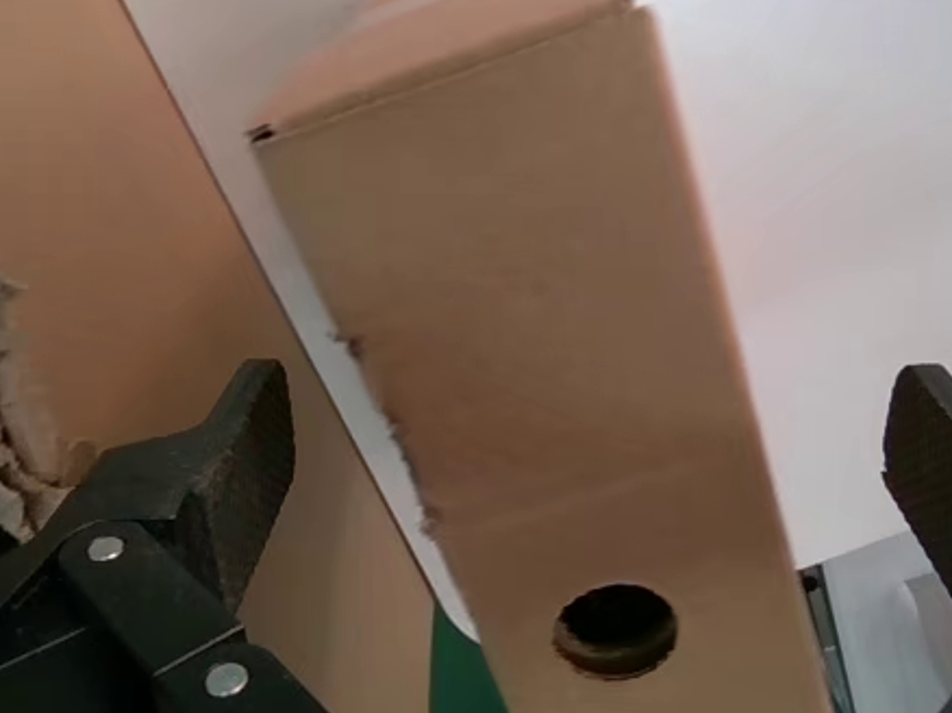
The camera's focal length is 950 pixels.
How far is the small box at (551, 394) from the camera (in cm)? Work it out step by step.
Physical size ≈ 4.8 cm
Opposite edges: (397, 435), (740, 345)
Size in the image = √((740 − 397)² + (435 − 345)²) = 355 px
Depth = focal length × physical size ÷ size in the image = 950 × 4.8 ÷ 355 = 12.8 cm
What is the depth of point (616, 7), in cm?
10.5
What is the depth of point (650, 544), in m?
0.141
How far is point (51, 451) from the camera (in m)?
0.180
